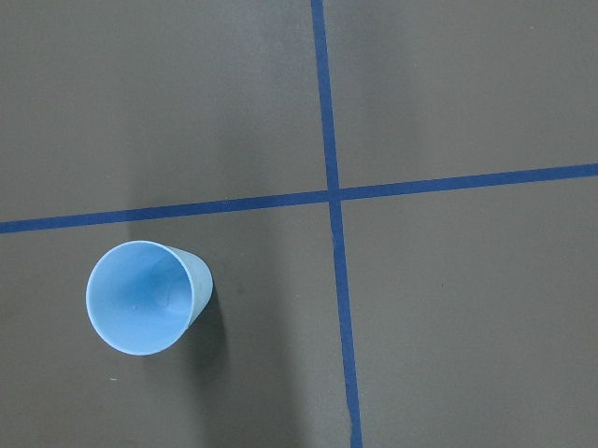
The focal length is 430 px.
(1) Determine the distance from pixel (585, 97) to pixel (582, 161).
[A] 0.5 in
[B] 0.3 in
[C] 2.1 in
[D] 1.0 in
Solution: [C] 2.1 in
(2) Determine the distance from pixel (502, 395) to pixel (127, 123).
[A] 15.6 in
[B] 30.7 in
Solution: [A] 15.6 in
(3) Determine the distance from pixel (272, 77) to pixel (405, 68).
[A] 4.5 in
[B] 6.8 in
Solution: [A] 4.5 in
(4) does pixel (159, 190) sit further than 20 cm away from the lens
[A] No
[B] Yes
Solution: [B] Yes
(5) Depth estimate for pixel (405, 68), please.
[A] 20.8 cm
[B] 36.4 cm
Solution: [B] 36.4 cm
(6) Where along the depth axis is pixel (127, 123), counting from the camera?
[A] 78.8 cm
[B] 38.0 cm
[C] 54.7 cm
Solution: [B] 38.0 cm
